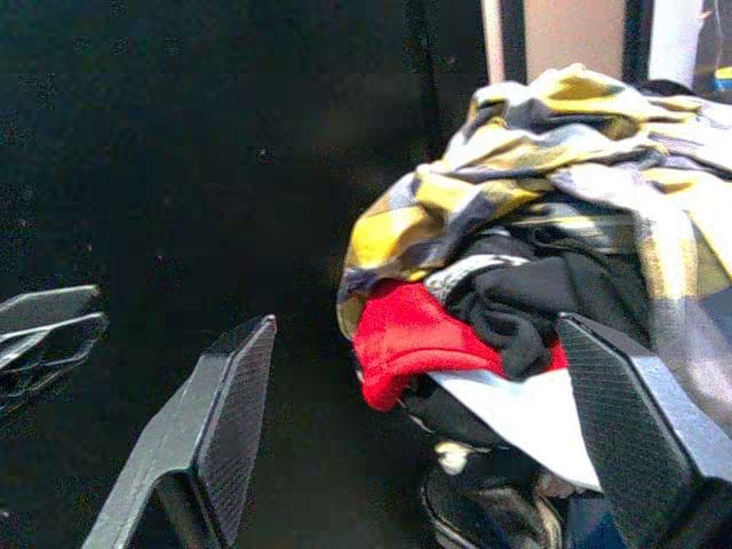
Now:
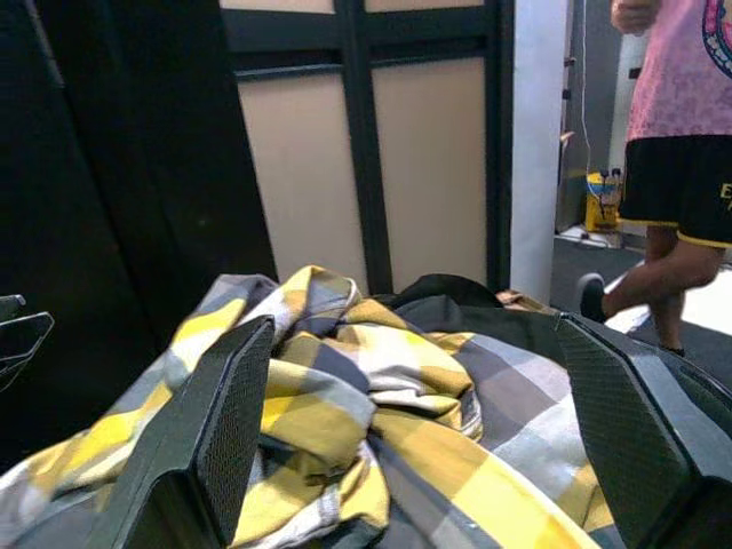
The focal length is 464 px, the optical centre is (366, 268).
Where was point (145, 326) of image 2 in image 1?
[418, 151]
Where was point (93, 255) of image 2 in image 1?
[393, 94]
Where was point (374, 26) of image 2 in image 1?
out of view
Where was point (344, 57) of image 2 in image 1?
out of view
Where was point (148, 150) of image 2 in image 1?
[426, 17]
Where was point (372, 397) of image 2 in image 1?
[648, 127]
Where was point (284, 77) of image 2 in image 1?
out of view
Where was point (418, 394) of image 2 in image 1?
[674, 123]
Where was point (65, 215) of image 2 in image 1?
[381, 64]
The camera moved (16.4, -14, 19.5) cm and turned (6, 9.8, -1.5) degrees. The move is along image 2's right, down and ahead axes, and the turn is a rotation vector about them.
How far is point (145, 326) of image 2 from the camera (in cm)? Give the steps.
In image 1: (418, 151)
Lens distortion: small
With the camera's turn undone = (418, 151) rotated by (-6, -9.8, 1.5) degrees = (340, 202)
Parallax in x = 340 − 145 = 195 px
Pixels from centre = 340 − 366 = -26 px
Depth = (focal length × move right − pixels from centre × move ahead) ÷ parallax = (464 × 16.4 − (-26) × 19.5) ÷ 195 = (7609.6 − (-507)) ÷ 195 = 8116.6 ÷ 195 = 41.6 cm
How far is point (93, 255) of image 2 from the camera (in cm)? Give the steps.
In image 1: (393, 94)
Lens distortion: small
With the camera's turn undone = (393, 94) rotated by (-6, -9.8, 1.5) degrees = (318, 147)
Parallax in x = 318 − 93 = 225 px
Pixels from centre = 318 − 366 = -48 px
Depth = (focal length × move right − pixels from centre × move ahead) ÷ parallax = (464 × 16.4 − (-48) × 19.5) ÷ 225 = (7609.6 − (-936)) ÷ 225 = 8545.6 ÷ 225 = 38.0 cm
